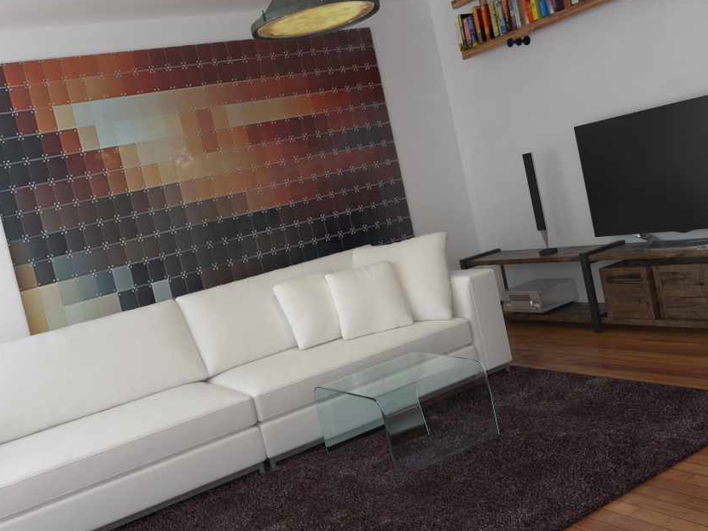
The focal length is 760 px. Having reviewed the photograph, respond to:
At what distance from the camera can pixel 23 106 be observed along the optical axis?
4.26 metres

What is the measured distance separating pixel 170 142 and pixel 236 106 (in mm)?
535

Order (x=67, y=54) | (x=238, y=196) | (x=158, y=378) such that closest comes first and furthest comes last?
1. (x=158, y=378)
2. (x=67, y=54)
3. (x=238, y=196)

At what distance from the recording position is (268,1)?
4.88 meters

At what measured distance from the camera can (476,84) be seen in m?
5.61

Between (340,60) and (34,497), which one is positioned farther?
(340,60)

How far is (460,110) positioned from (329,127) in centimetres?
113

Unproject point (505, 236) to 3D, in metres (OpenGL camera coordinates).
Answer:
(1.14, 0.22, -5.74)

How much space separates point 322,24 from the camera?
340 cm

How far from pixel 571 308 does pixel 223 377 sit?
8.24ft

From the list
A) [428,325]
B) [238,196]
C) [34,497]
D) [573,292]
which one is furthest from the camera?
[573,292]

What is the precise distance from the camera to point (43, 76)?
432cm

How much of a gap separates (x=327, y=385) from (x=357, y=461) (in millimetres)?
354

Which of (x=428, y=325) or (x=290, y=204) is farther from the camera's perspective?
(x=290, y=204)

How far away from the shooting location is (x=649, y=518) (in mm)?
2395

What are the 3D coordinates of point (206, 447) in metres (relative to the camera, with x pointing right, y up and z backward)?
(-0.65, -0.80, -3.30)

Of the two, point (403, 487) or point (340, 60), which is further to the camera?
point (340, 60)

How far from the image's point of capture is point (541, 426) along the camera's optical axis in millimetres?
3303

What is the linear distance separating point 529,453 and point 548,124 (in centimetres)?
277

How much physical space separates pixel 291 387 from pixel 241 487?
493 mm

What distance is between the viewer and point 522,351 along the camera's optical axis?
15.3ft

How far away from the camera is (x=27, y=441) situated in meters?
3.31

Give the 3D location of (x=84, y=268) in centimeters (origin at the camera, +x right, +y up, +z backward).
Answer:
(-160, -2, -442)
